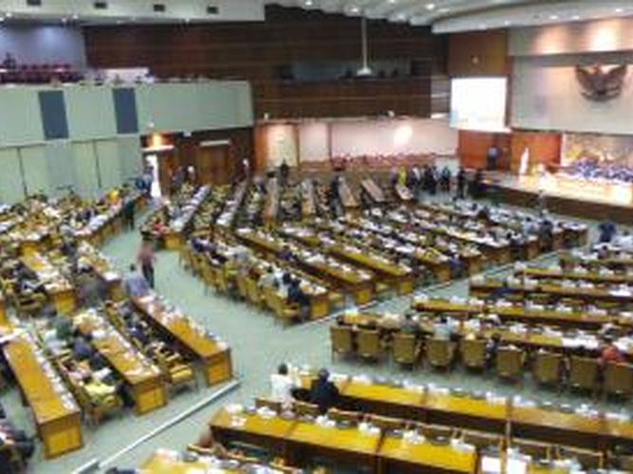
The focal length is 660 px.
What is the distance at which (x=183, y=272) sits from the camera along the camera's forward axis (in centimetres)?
1988

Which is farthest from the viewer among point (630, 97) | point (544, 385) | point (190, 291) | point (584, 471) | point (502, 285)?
point (630, 97)

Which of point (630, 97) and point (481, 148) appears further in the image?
point (481, 148)

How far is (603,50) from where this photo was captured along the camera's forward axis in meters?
25.2

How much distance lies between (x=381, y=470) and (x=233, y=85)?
26.6 metres

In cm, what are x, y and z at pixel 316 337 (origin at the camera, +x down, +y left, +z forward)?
(222, 0, 1447)

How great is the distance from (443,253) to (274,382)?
8.98 meters

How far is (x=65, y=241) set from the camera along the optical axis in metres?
20.5

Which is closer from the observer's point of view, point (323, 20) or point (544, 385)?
point (544, 385)

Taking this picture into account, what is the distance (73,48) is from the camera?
32338 millimetres

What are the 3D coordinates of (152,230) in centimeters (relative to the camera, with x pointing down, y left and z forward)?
(-21, 560, 2251)

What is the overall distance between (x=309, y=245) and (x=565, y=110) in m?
14.4

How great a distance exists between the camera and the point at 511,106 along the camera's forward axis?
1180 inches

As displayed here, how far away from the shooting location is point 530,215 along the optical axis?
79.0ft

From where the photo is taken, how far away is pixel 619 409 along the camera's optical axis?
11083mm

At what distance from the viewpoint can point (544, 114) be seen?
28588 mm

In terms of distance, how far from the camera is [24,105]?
27542 millimetres

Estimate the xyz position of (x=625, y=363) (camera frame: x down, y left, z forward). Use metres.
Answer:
(2.11, -5.16, 11.00)

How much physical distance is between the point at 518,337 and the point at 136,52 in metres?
26.4

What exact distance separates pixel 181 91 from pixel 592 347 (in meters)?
24.4

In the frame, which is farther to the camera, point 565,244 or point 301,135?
point 301,135

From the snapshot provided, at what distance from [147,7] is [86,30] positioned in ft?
18.1

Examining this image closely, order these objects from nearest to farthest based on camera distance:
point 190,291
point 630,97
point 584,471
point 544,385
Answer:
point 584,471 → point 544,385 → point 190,291 → point 630,97
